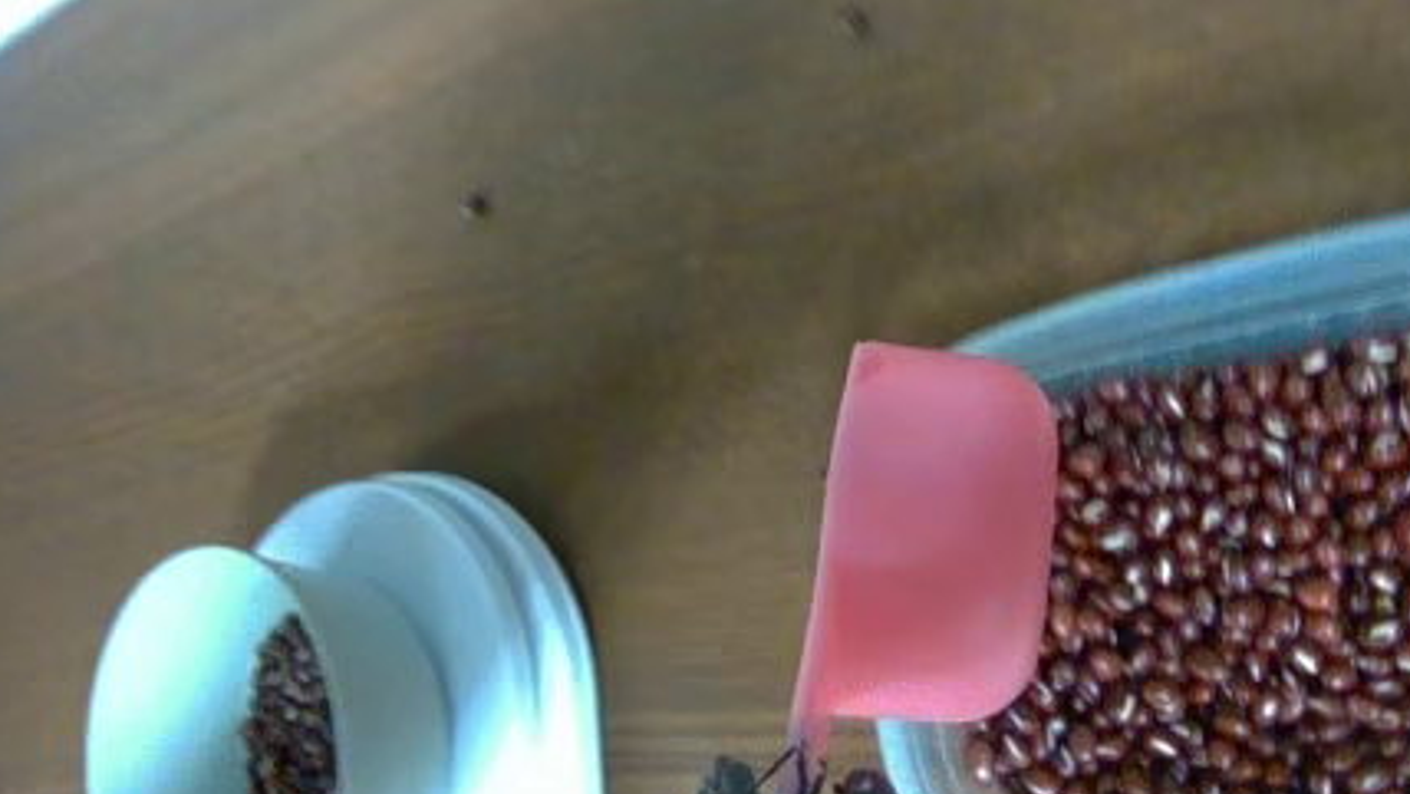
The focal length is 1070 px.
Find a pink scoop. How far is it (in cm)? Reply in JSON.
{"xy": [940, 469], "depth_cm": 11.3}
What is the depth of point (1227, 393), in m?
0.208
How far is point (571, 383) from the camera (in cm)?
35.7
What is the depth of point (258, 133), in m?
0.459
